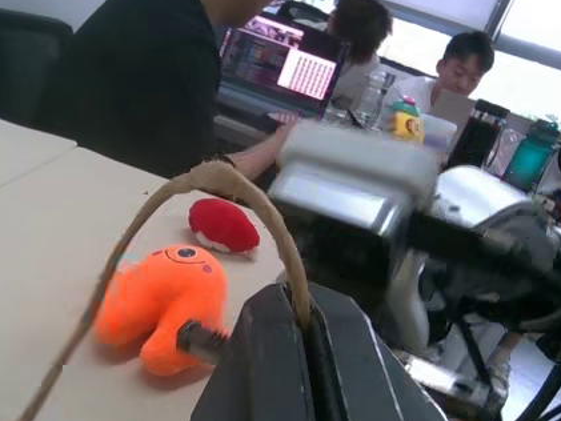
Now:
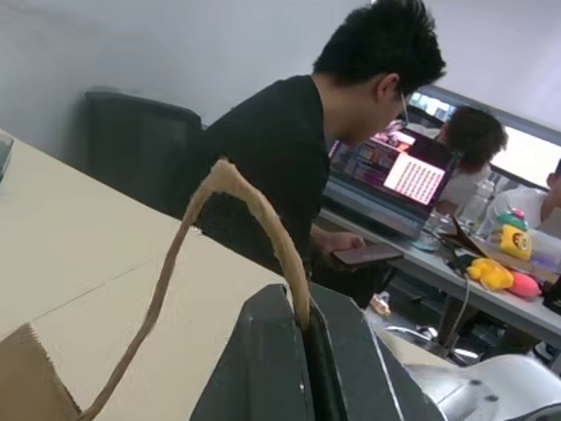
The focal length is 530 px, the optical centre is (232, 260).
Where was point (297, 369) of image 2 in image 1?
on the gripper
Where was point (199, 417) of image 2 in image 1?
on the gripper
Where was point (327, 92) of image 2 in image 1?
out of view
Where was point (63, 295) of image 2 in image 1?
out of view
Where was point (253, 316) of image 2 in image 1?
on the gripper
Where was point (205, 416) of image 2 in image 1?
on the gripper
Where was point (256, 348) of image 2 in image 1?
on the gripper
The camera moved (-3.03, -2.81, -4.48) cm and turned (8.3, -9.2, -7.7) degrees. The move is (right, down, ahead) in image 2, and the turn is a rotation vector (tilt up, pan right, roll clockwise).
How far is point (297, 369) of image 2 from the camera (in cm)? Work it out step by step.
In image 1: it moves with the camera, so can't triangulate
Depth by eye: about 6.6 cm
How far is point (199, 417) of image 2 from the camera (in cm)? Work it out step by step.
In image 1: it moves with the camera, so can't triangulate
Depth by eye: about 6.9 cm
